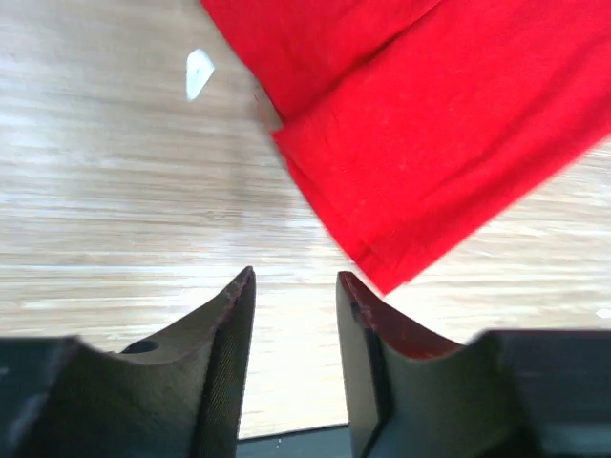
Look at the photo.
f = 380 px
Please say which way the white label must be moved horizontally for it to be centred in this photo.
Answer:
Right.
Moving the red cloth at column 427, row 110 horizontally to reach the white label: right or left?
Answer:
Left.
